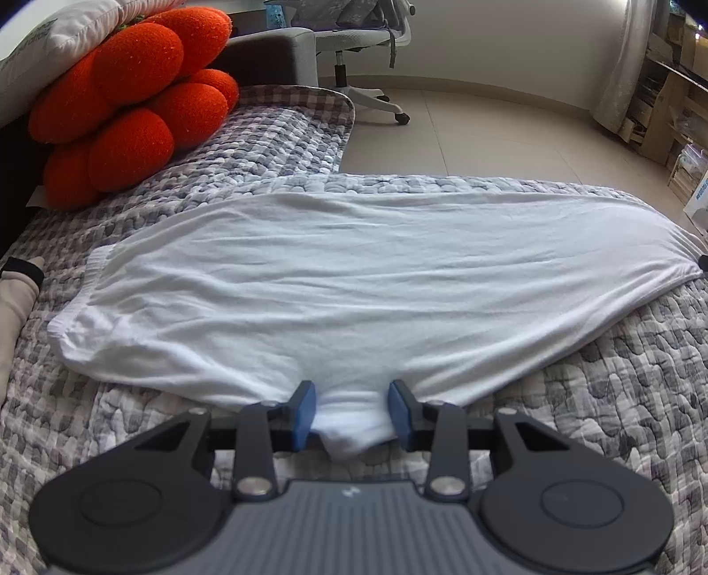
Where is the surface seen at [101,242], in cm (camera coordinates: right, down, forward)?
(-27.7, -7.7, 28.4)

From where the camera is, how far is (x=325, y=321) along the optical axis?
0.183m

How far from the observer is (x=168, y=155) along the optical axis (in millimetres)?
362

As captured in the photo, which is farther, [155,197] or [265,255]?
[155,197]

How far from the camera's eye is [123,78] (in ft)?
0.839

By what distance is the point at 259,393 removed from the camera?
153 mm

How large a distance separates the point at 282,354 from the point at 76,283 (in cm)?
26.3

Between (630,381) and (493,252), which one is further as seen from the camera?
(493,252)

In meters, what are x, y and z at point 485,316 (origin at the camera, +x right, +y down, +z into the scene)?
(0.079, 0.003, 0.183)

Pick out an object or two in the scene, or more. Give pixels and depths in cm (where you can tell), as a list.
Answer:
- red lumpy cushion [127,98]: 29.2 cm
- grey patterned quilt [619,406]: 14.4 cm
- white pillow [58,40]
- white garment [336,287]: 19.8 cm

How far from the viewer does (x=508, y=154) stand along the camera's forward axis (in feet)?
3.778

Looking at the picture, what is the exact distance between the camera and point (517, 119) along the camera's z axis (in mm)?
1423

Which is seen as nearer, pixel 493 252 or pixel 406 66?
pixel 493 252

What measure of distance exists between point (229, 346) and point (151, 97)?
1.383ft

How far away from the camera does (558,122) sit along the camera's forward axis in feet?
4.768

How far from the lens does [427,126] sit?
129.7 centimetres

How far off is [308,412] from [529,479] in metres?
0.088

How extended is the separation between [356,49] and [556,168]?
932 millimetres
